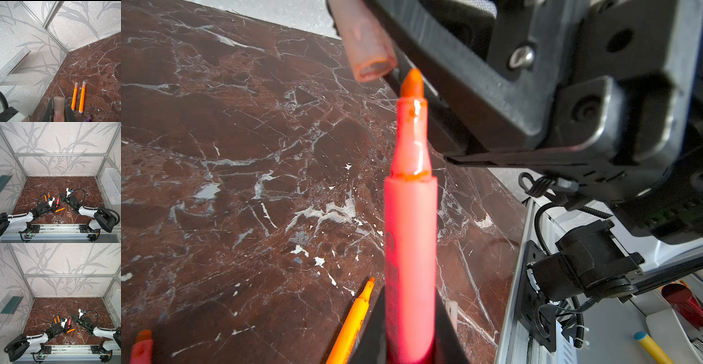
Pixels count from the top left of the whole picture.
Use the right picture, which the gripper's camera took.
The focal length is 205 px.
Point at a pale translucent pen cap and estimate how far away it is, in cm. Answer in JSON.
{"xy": [369, 47], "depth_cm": 6.4}
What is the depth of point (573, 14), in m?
0.069
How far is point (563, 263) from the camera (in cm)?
32.5
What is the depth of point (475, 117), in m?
0.071
